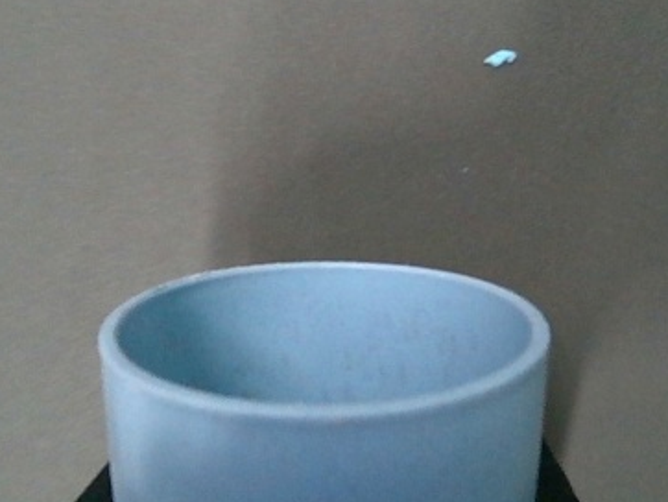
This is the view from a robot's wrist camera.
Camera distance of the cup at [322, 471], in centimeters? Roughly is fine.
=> 9
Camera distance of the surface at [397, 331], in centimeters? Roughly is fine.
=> 16
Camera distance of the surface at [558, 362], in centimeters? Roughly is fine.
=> 19
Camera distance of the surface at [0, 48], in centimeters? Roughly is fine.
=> 18
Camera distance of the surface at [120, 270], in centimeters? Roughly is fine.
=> 19
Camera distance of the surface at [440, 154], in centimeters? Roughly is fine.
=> 18
